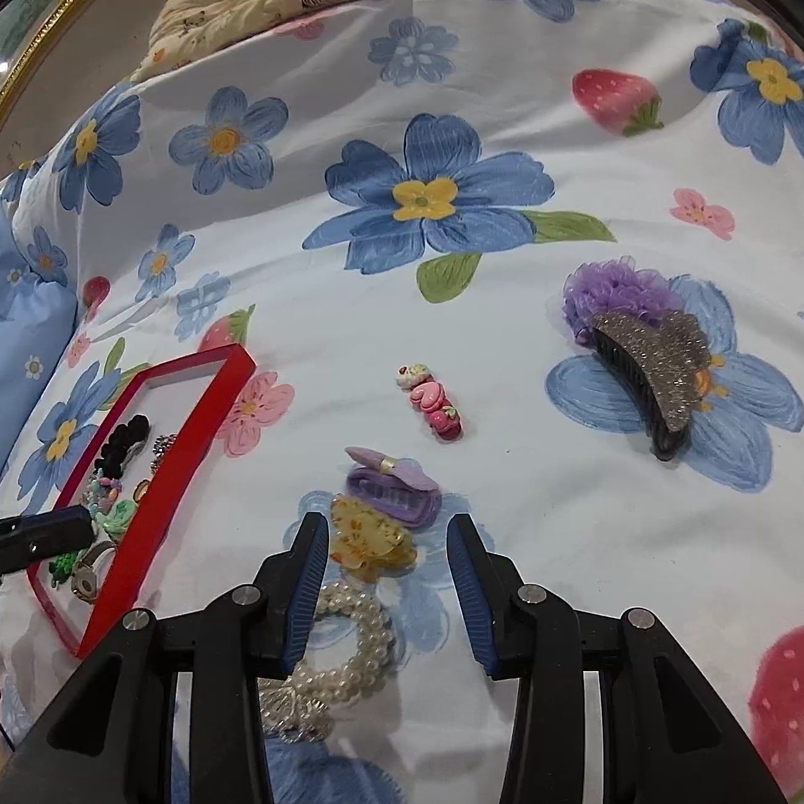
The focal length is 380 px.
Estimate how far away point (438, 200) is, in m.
0.367
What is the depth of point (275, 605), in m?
0.076
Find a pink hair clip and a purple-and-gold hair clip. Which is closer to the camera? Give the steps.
Pink hair clip: at (428, 394), depth ≈ 21.3 cm
Purple-and-gold hair clip: at (394, 487), depth ≈ 18.0 cm
Depths: 18.0 < 21.3
Closer to the camera: purple-and-gold hair clip
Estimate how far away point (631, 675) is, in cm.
5.0
